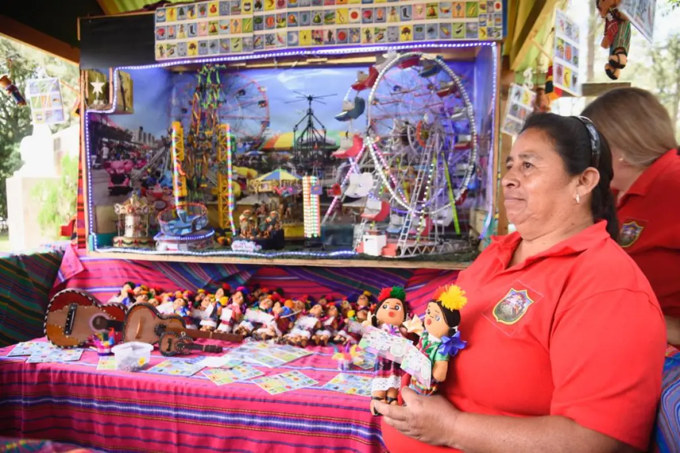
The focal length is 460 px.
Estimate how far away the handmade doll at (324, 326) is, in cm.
297.7
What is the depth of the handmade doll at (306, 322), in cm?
298.2
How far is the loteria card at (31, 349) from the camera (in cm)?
297.9
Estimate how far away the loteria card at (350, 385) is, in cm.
237.9
